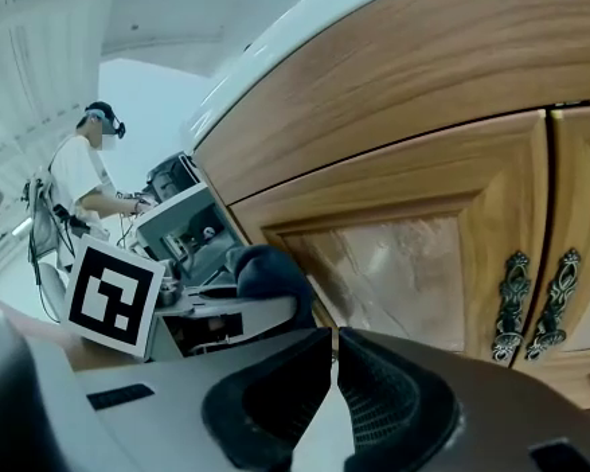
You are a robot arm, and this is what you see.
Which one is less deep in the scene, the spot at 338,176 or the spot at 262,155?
The spot at 338,176.
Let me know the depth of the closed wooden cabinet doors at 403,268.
Approximately 5.8 inches.
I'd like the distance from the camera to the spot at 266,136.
Approximately 5.5 inches.
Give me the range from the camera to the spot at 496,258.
Approximately 3.4 inches.
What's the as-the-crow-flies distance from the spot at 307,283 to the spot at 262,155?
Approximately 5.0 inches.
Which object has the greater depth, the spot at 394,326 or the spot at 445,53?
The spot at 394,326.
